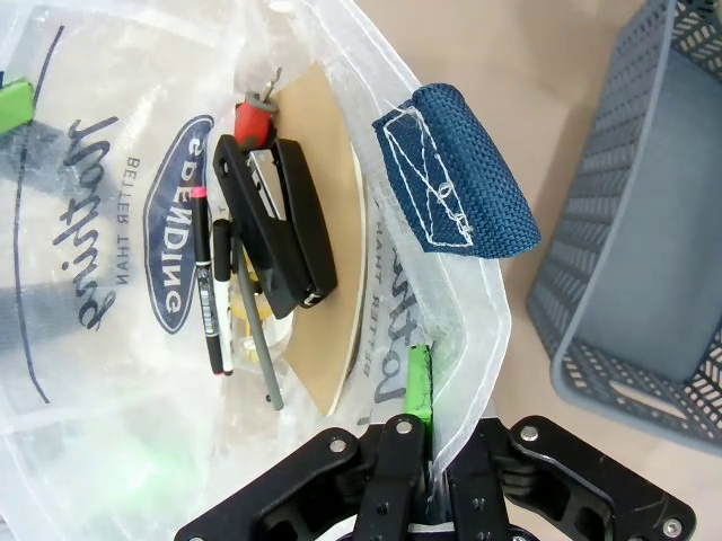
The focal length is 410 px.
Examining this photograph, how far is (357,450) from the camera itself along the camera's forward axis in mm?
94

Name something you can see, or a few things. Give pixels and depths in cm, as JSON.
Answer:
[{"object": "tan card", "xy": [336, 328], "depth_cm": 18.4}, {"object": "marker", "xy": [209, 293], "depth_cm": 20.7}]

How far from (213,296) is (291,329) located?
4.6 cm

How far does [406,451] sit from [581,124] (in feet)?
1.03

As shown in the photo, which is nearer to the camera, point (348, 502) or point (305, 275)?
point (348, 502)

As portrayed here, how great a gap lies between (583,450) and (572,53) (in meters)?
0.33

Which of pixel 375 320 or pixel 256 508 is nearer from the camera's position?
pixel 256 508

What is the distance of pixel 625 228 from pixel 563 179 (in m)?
0.07

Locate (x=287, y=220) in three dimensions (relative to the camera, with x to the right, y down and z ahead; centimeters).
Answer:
(-3.1, -2.9, 18.8)

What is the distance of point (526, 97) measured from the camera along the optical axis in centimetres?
29.3

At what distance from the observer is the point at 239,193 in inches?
7.35

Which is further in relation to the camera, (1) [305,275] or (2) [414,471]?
(1) [305,275]

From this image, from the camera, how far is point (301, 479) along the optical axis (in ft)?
0.28

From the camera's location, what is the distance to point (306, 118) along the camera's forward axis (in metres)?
0.18

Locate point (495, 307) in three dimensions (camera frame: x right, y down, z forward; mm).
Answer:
(37, 6, 104)

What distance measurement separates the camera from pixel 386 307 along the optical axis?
153mm

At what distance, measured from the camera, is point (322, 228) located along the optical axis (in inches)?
7.35

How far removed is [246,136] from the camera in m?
0.20
